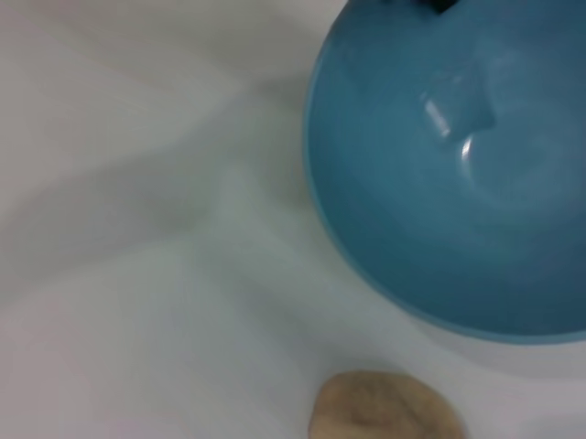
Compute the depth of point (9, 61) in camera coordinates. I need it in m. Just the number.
0.371
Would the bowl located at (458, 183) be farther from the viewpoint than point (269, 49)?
no
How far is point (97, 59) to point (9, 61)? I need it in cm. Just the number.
5.9
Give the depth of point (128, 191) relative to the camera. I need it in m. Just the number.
0.317
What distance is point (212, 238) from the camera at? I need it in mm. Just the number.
303
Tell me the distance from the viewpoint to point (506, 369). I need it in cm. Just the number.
27.0
